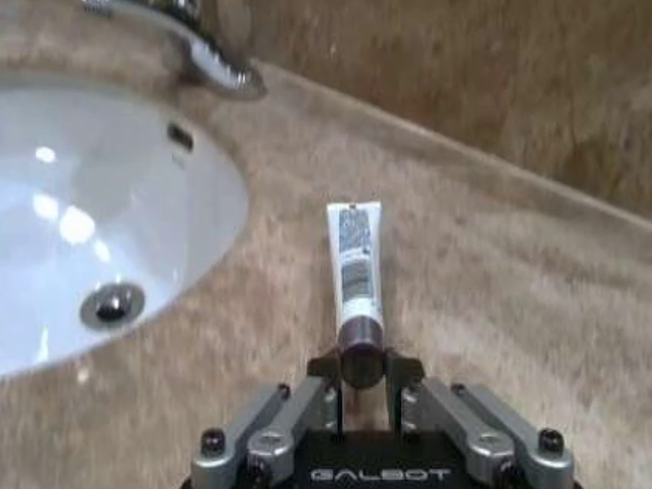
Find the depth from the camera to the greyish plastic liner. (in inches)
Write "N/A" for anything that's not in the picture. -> N/A
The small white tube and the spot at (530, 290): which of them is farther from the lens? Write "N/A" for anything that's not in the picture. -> the spot at (530, 290)
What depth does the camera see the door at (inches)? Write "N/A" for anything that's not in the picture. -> N/A
